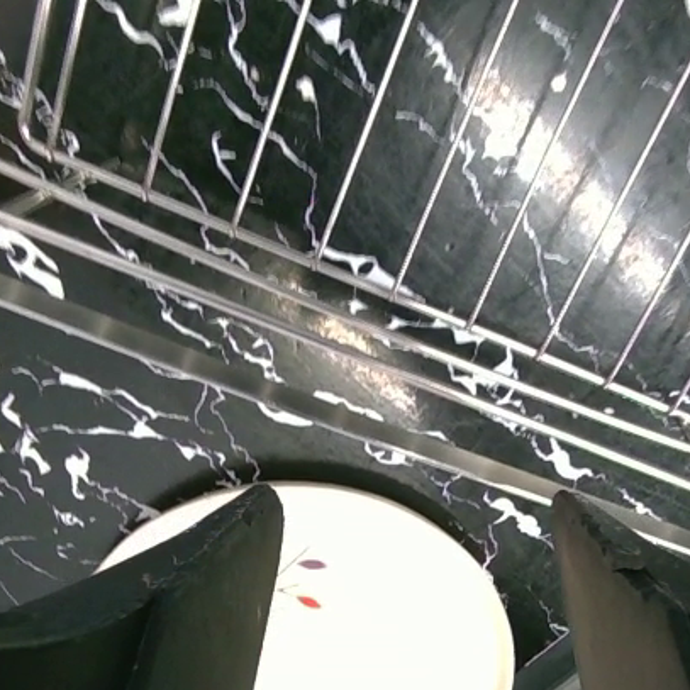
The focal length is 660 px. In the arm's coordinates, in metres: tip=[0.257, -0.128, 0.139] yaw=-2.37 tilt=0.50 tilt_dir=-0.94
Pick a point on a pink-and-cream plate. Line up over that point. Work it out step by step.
Pink-and-cream plate: pixel (377, 680)
Where the gripper would land: (398, 347)
Offset right in the image ≈ -0.010 m
Offset up in the image ≈ -0.170 m
Image right, in the arm's axes = (cos(yaw), sin(yaw)) = (cos(-2.37), sin(-2.37)) = (-0.717, -0.697)
Image up, in the arm's axes = (-sin(yaw), cos(yaw)) = (0.697, -0.717)
Move = offset right × image right + offset up × image up = -0.010 × (-0.717, -0.697) + (-0.170) × (0.697, -0.717) = (-0.111, 0.129) m
New position = tip + move = (0.257, -0.128) + (-0.111, 0.129) = (0.146, 0.001) m
Distance to move = √((-0.111)² + 0.129²) = 0.170 m
Lined up to begin with (within 0.02 m)? 0.170 ≥ 0.02, so no
